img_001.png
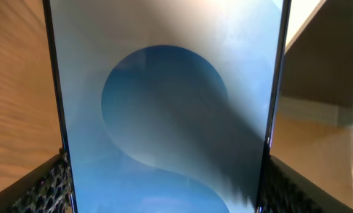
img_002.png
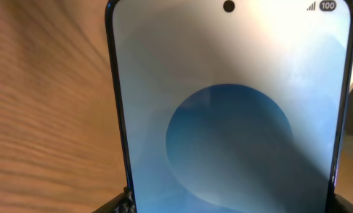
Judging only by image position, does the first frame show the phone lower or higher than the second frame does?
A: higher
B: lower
A

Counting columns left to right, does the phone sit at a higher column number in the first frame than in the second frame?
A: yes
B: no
B

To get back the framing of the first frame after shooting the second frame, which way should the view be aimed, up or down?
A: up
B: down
B

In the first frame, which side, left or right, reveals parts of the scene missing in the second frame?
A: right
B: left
A

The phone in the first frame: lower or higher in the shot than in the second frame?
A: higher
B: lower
A

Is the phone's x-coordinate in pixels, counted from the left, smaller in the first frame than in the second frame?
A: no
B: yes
B

